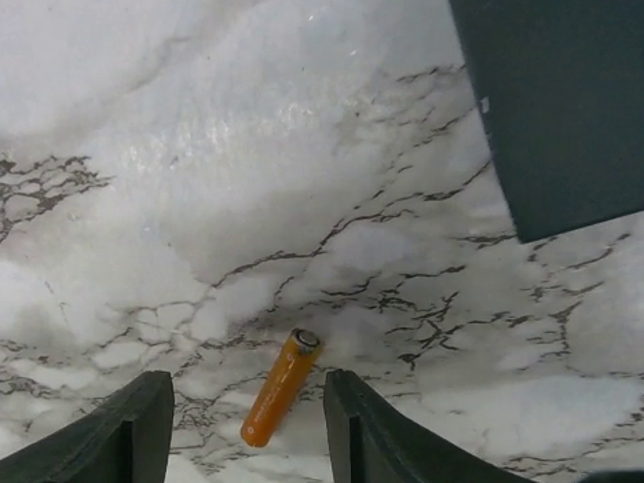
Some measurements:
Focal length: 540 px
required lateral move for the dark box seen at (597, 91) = Right.
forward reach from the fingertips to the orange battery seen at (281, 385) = 0.8 centimetres.
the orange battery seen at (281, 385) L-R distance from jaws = 0.9 centimetres right.
